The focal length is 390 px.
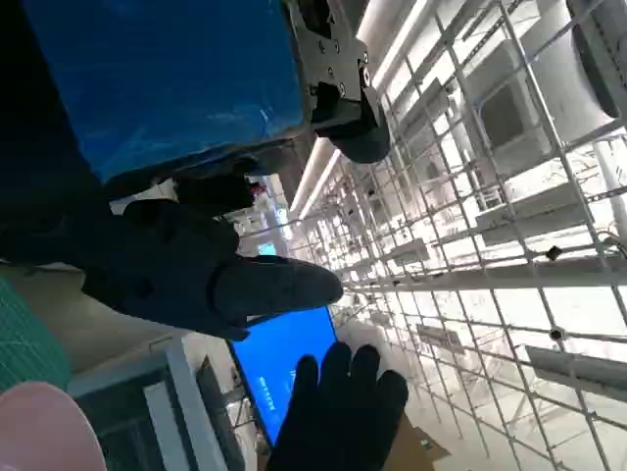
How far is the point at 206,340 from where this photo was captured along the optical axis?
130.6 centimetres

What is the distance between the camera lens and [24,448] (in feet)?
0.975

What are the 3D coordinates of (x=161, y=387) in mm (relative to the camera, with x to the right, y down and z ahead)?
(-389, 383, 983)

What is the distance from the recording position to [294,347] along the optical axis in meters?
1.176

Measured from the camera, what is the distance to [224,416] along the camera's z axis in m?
1.184

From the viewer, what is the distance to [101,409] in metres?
0.982

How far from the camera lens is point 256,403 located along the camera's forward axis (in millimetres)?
1170

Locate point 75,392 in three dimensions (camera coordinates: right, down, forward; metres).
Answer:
(-0.603, 0.393, 0.971)

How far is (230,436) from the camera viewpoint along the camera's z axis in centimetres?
117.9

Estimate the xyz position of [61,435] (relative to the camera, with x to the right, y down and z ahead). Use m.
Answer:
(-0.208, 0.164, 0.316)

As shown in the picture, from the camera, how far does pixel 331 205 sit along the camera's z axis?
612.3 centimetres

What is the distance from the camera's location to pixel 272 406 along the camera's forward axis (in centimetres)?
118.0
